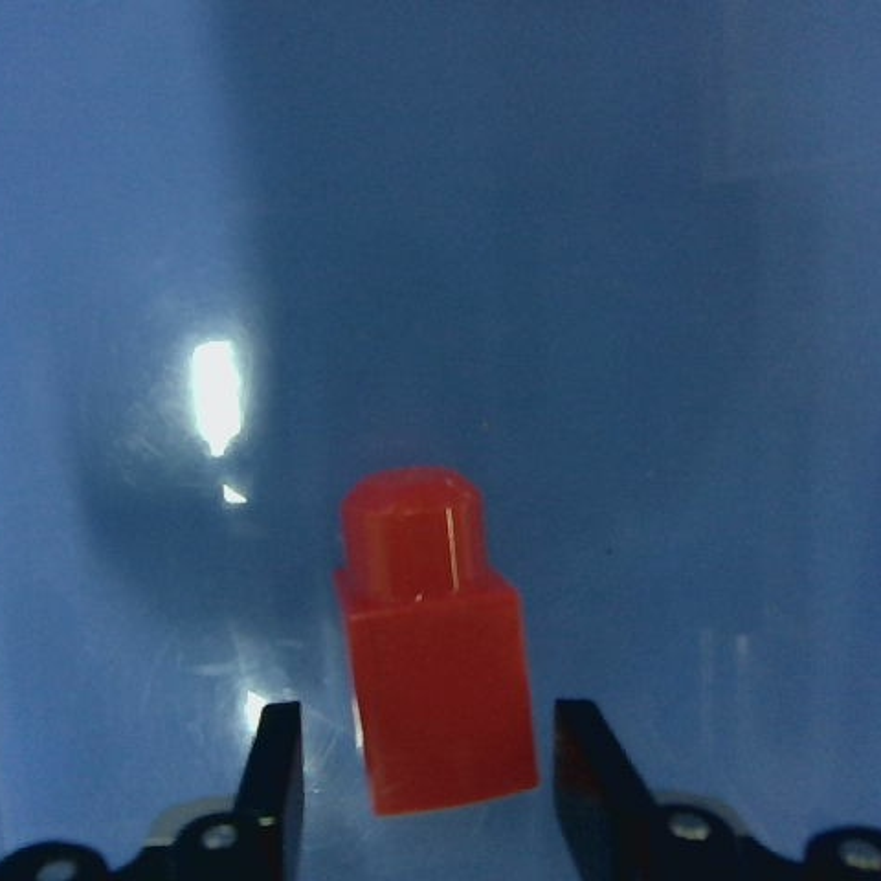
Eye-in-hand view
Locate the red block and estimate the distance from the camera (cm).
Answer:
(435, 663), 15.8 cm
